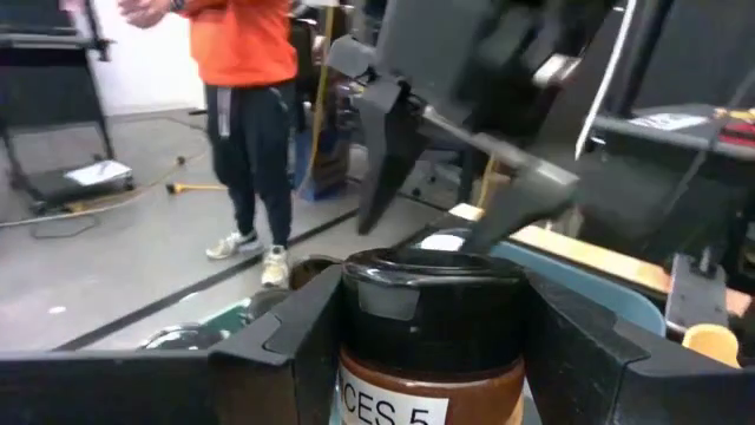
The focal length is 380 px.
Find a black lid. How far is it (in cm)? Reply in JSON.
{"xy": [437, 301], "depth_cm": 7.5}
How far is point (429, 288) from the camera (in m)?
0.075
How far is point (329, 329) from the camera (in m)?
0.082
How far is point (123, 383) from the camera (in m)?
0.036
